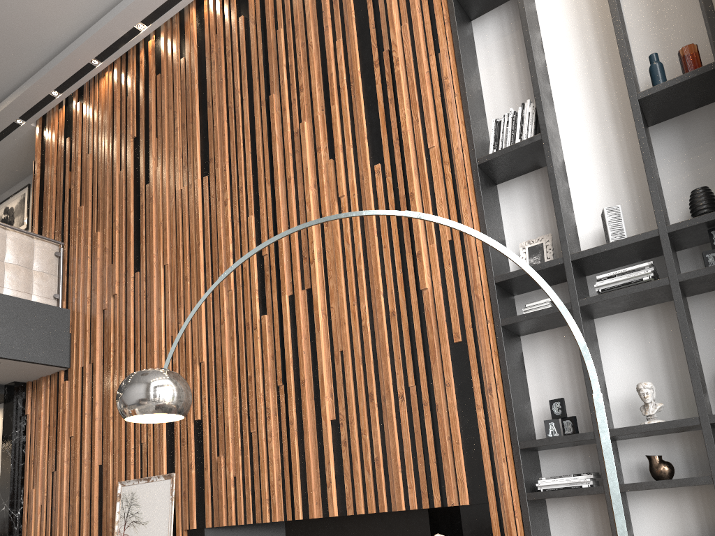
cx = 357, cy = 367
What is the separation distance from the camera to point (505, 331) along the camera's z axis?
12.3 ft

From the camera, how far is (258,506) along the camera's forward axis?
4376 mm

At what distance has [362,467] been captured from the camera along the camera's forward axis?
3.94m

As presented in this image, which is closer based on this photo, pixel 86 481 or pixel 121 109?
pixel 86 481

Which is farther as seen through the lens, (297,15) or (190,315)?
(297,15)

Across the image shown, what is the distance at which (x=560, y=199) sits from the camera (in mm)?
3615

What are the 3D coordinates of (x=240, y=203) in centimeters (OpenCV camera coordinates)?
(-94, -132, 493)

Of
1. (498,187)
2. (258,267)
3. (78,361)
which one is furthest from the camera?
(78,361)

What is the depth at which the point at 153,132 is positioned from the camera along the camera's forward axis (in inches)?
227

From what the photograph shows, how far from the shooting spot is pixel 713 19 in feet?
10.7

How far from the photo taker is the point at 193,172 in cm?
536

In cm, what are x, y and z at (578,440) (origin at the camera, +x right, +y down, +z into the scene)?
(121, 40, 335)

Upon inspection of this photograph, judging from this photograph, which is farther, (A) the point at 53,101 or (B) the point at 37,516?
(A) the point at 53,101

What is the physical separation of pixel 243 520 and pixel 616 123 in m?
3.66

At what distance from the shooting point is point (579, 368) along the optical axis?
373 centimetres

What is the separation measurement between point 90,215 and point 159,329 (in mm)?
1826

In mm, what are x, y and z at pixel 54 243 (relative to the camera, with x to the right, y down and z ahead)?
(-3123, -1282, 6305)

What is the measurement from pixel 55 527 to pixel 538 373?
182 inches

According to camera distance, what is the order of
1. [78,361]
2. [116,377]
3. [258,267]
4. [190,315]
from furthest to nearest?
[78,361] > [116,377] > [258,267] > [190,315]

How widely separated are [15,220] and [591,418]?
25.9 ft

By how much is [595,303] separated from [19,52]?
20.9 feet

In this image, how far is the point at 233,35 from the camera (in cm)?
530

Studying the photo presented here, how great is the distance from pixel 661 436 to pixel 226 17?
4.92 meters
